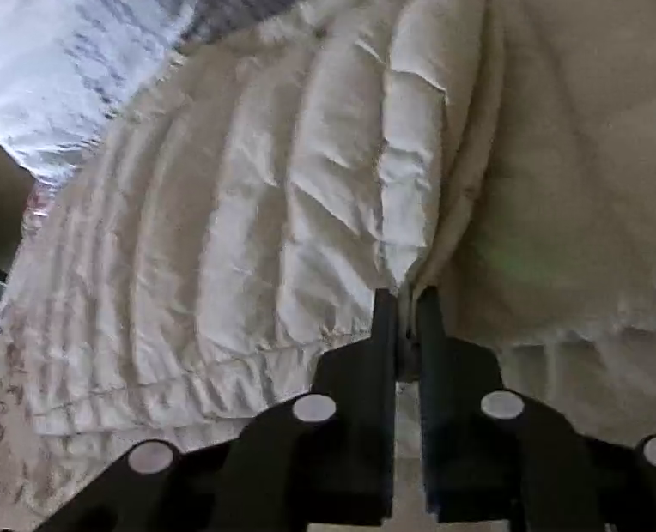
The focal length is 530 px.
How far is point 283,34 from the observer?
30.1cm

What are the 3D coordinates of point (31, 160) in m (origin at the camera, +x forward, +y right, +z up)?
(0.519, -0.341, 0.102)

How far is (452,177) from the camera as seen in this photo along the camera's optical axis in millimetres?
137

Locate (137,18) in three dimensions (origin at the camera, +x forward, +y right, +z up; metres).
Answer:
(0.354, -0.154, 0.182)

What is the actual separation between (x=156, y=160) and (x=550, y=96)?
0.677ft

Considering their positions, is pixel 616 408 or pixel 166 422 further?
pixel 166 422

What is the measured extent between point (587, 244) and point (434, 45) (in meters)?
0.080

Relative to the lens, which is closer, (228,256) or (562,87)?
(562,87)

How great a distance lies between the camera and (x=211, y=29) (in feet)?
1.168

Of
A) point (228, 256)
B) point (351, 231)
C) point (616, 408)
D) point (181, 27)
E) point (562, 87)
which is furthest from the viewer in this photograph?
point (181, 27)

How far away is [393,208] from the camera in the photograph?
143 millimetres

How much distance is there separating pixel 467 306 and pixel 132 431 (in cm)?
19.0

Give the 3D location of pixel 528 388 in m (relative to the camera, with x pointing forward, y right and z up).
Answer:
(0.123, 0.049, -0.032)

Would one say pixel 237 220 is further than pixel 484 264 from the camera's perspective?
Yes

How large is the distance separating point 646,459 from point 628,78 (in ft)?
0.331

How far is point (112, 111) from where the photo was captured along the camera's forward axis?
43.4 cm

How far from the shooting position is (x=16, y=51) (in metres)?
0.394

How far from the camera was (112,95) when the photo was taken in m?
0.419

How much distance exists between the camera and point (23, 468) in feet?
1.323

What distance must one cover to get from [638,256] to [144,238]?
21.5 centimetres

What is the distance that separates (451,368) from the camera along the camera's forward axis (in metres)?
0.095

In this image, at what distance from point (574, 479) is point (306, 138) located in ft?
0.473

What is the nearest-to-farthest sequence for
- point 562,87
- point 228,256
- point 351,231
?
point 562,87, point 351,231, point 228,256
